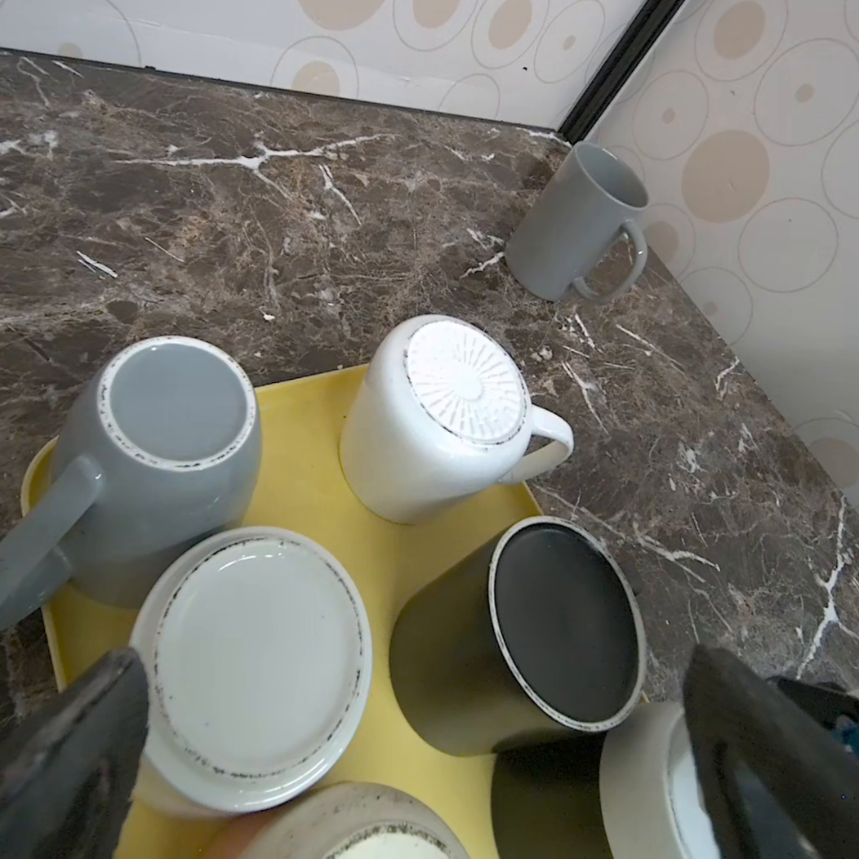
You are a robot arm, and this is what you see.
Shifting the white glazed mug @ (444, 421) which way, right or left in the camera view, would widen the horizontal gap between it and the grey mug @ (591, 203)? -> left
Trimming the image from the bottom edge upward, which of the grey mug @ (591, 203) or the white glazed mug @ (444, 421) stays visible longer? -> the grey mug
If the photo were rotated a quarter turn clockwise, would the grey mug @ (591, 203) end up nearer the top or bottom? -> bottom
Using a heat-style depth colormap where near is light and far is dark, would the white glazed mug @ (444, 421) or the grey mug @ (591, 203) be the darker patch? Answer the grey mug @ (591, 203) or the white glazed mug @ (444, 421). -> the grey mug
